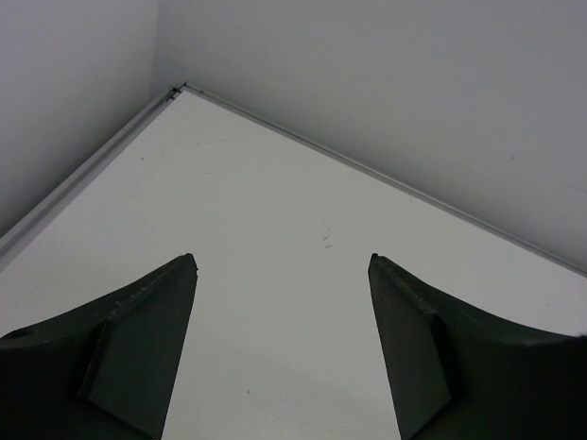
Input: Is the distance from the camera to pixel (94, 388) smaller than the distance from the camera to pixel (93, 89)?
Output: Yes
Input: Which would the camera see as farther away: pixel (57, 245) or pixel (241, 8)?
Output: Pixel (241, 8)
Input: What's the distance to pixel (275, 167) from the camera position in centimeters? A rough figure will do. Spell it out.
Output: Sixty-eight centimetres
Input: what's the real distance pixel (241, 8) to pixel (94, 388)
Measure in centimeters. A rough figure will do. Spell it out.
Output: Seventy-two centimetres
